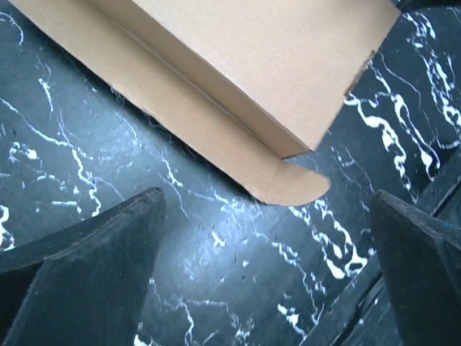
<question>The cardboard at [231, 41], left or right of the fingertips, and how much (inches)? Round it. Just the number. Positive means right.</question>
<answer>-1</answer>
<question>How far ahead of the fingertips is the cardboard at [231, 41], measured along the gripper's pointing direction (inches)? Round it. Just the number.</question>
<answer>6</answer>
